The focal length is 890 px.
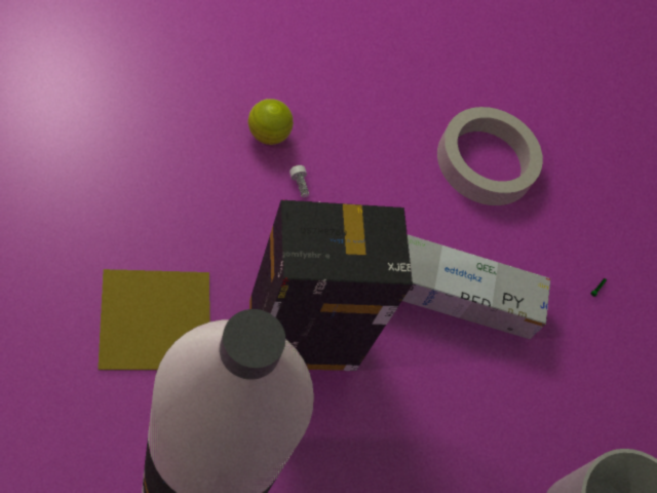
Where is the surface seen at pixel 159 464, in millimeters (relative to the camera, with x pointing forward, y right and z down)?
(523, -99, 128)

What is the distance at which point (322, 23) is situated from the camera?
3.108 feet

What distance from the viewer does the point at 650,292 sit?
0.869 meters

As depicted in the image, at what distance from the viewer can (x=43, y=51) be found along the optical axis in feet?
2.805

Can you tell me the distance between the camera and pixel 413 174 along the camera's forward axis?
2.878ft

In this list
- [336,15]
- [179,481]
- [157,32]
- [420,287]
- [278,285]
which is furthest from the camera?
[336,15]

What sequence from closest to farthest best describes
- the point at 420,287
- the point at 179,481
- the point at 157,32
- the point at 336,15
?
the point at 179,481, the point at 420,287, the point at 157,32, the point at 336,15

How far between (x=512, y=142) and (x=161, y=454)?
54.7 centimetres

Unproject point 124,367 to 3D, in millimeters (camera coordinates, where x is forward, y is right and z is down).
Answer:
(722, -165, 97)

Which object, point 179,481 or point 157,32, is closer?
point 179,481

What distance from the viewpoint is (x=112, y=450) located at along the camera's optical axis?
2.266 ft

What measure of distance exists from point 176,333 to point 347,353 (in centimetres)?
14.4

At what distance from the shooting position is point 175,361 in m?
0.475

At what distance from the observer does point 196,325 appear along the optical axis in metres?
0.752

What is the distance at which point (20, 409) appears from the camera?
691 millimetres

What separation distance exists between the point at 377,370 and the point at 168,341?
17.9 cm

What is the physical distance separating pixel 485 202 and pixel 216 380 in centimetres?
49.5

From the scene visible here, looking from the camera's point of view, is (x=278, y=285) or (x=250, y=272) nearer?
(x=278, y=285)

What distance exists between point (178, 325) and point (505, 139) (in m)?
0.394

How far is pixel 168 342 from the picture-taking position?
0.739 metres

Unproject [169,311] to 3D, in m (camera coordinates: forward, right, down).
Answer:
(0.753, -0.134, 0.055)

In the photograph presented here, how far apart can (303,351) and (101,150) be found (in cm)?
27.3
